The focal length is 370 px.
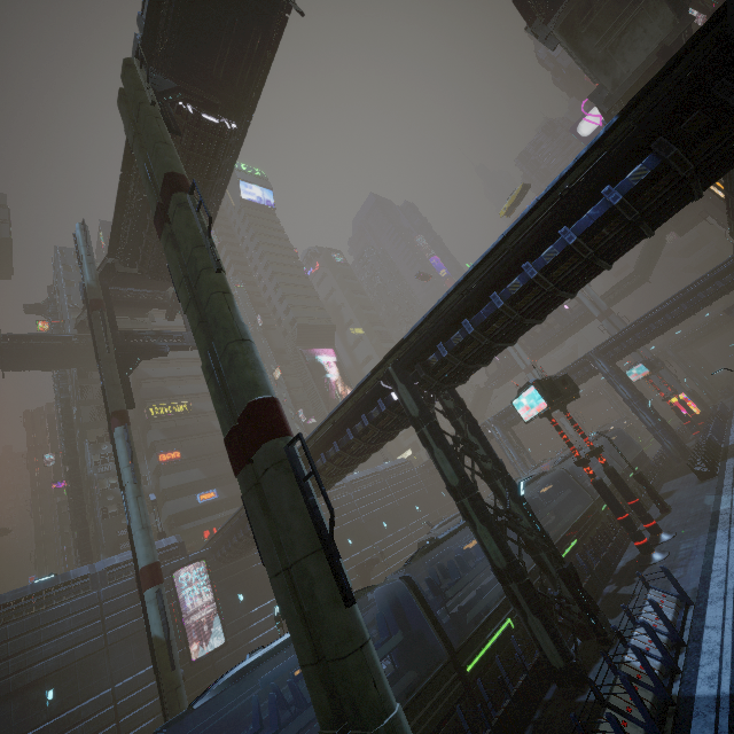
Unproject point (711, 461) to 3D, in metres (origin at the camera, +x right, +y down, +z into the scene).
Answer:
(24.49, 6.72, 26.08)

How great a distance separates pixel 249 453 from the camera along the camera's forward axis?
880cm

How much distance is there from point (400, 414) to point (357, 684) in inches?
416

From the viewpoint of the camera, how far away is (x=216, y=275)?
416 inches

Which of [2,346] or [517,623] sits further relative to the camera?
[2,346]

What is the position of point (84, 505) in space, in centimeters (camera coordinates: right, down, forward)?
(-2980, 1457, 3869)

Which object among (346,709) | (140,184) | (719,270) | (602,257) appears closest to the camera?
(346,709)

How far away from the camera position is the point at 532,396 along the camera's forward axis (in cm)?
1950

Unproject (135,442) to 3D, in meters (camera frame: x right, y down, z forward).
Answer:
(-28.43, 9.24, 45.16)

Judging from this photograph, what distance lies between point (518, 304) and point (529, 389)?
29.7 ft

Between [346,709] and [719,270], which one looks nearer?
[346,709]

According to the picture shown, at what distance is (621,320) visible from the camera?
54312mm

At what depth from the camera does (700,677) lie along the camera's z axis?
9.09 meters

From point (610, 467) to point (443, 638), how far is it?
13.4m

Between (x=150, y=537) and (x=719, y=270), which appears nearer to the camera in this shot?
(x=150, y=537)

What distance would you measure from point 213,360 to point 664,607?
1600cm

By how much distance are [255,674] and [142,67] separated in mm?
38832

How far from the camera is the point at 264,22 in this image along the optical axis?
18.0m

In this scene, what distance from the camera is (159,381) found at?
48656 mm

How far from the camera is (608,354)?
35594 millimetres

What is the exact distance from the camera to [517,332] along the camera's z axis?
13.4 meters

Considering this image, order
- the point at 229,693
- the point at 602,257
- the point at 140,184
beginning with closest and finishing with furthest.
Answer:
1. the point at 602,257
2. the point at 140,184
3. the point at 229,693

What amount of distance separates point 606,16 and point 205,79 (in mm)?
23418
